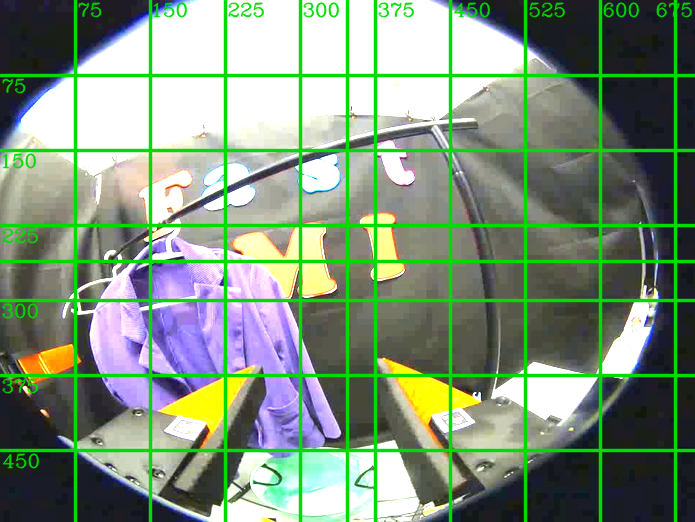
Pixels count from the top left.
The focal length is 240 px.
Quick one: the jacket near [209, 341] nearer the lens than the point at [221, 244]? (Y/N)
Y
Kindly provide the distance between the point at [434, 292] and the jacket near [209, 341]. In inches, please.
36.6 inches
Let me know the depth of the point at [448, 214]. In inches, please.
42.8 inches
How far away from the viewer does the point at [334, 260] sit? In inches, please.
36.7 inches
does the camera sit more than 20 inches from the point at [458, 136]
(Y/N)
Y
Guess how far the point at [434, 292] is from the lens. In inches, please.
40.0 inches
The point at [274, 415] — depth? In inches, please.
16.1 inches
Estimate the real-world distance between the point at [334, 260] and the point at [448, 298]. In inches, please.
23.0 inches
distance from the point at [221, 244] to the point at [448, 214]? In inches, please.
41.7 inches
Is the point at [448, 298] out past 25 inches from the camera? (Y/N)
Y
